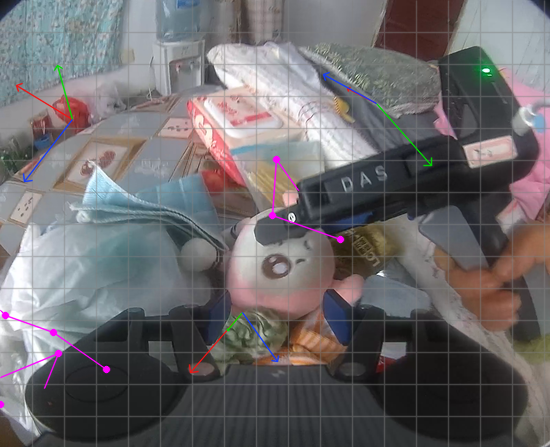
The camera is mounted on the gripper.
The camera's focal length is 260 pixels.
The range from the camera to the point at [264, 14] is 1.209 metres.
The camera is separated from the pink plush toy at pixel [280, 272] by 0.173 metres.
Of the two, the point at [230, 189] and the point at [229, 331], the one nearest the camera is the point at [229, 331].
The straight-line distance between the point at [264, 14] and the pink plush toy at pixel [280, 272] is 1.796 metres.
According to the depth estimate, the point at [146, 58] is 1.212 metres from the camera.
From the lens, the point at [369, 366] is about 0.061 metres away.
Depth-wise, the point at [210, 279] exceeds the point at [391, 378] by 0.136 metres.
